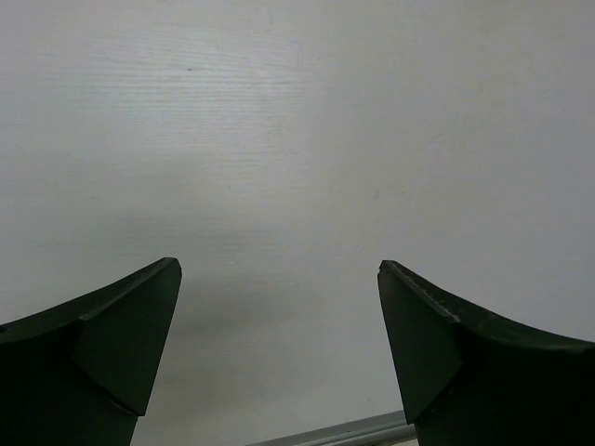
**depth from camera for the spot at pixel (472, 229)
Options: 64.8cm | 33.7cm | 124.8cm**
33.7cm

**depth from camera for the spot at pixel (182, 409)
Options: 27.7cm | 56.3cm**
27.7cm

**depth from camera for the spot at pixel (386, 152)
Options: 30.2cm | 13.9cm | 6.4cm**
30.2cm

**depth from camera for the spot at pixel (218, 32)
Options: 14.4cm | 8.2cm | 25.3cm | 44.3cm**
25.3cm

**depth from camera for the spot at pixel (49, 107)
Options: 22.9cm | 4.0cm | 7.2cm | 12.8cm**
22.9cm

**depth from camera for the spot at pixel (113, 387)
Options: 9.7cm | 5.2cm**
9.7cm

